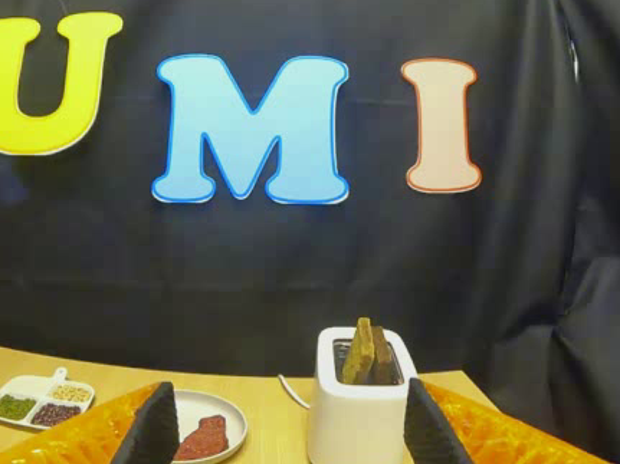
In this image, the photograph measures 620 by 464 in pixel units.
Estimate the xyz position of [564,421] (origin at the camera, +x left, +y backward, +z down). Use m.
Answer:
(-0.537, -0.793, 0.465)

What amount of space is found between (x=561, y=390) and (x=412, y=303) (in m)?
0.404

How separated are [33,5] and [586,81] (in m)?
1.216

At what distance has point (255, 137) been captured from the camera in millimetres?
824

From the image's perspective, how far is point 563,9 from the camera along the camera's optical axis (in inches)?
35.13

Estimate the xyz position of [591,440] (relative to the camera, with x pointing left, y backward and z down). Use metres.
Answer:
(-0.569, -0.716, 0.491)

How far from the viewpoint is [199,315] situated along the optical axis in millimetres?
864

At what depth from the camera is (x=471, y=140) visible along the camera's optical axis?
0.903 m

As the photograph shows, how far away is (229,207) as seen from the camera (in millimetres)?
840

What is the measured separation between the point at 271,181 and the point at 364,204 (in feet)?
0.602

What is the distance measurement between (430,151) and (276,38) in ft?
1.288

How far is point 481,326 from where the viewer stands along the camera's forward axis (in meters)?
0.938

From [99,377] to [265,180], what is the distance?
51.7 cm

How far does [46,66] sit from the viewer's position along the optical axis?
74.3 centimetres

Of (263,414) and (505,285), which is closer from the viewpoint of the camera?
(263,414)

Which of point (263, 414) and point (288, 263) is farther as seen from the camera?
point (288, 263)

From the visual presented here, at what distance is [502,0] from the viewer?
0.892m

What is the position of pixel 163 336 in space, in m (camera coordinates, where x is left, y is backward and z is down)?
(0.286, -0.862, 0.239)

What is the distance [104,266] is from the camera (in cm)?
82.5

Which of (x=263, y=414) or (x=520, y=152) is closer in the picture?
(x=263, y=414)

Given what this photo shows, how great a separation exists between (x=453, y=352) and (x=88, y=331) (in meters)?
0.761
